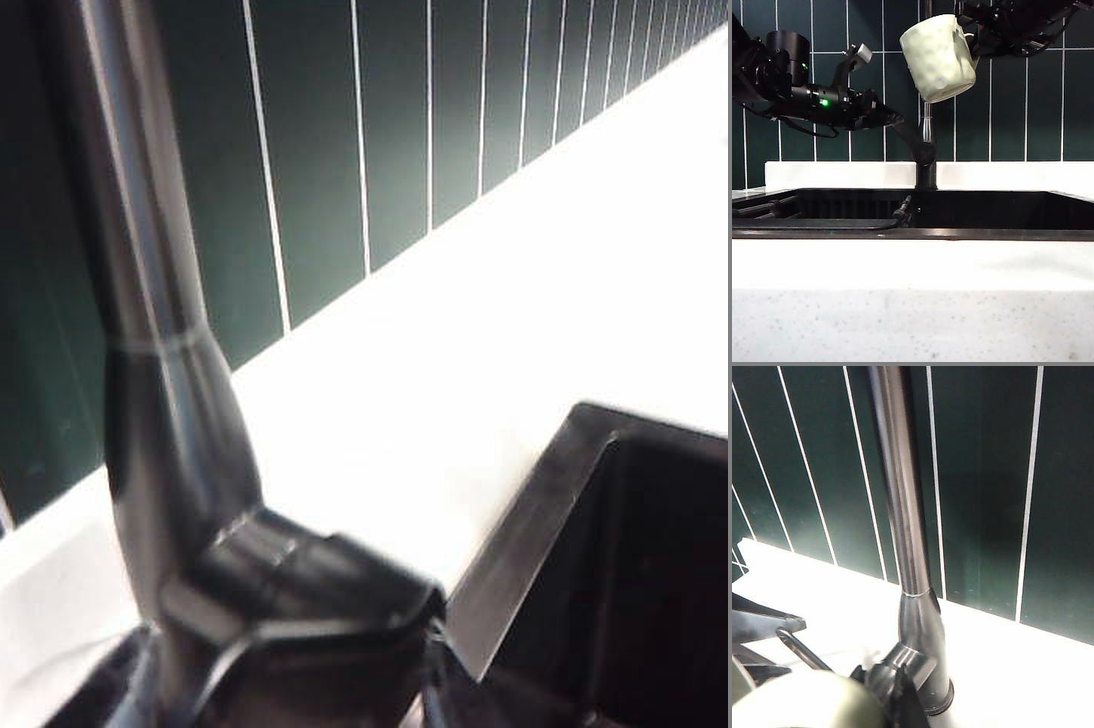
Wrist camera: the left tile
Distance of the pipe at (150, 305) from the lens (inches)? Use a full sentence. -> The pipe at (150, 305) lies at roughly 6.2 in from the camera.
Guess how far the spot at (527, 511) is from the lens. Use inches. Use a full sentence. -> From the lens, the spot at (527, 511) is about 12.3 in away.
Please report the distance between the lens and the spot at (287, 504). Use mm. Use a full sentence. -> Relative to the camera, the spot at (287, 504) sits at a depth of 332 mm.
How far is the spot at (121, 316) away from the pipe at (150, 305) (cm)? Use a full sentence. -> A straight line from the spot at (121, 316) to the pipe at (150, 305) would be 0.7 cm long.
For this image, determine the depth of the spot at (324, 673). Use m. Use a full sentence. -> The camera sees the spot at (324, 673) at a depth of 0.156 m.
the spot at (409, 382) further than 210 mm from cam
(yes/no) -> yes
